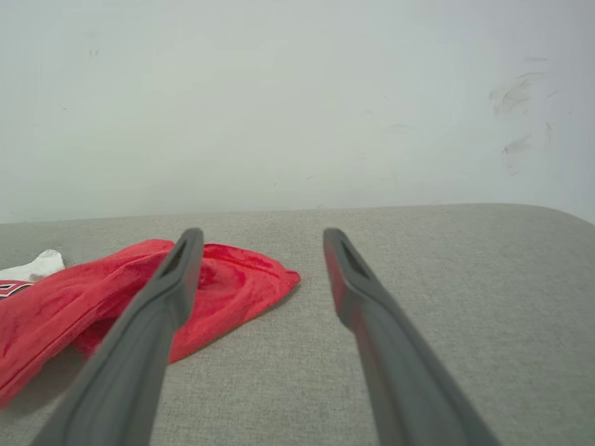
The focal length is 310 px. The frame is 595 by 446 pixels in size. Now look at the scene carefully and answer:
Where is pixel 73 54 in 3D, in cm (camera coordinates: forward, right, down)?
(50.3, -41.8, -31.9)

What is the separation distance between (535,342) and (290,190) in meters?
0.47

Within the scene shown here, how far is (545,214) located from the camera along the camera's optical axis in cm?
42.2

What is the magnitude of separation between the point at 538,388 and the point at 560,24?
57.5cm

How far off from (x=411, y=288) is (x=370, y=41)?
42.3 centimetres

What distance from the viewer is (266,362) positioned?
0.21m

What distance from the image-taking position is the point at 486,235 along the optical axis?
36.4 cm

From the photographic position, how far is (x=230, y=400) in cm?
19.1

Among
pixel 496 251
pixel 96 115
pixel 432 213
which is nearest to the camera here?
pixel 496 251

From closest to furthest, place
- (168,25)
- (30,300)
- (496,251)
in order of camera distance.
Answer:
(30,300) < (496,251) < (168,25)

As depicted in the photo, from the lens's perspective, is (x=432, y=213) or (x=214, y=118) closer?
(x=432, y=213)

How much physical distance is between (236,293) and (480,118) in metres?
0.55

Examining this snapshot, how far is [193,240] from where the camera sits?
0.316ft

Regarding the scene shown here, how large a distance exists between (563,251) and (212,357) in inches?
14.32

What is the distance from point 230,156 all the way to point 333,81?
23.5 centimetres

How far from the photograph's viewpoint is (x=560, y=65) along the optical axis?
1.720 ft

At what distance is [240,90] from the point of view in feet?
1.77

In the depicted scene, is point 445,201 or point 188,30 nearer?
point 188,30

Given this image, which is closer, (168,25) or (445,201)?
(168,25)

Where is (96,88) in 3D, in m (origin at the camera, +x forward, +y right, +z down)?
(0.532, -0.387, -0.263)

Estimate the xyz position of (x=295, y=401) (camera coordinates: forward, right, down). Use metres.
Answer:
(0.192, -0.001, 0.113)

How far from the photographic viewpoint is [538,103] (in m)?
0.55

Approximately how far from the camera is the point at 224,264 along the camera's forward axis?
281mm
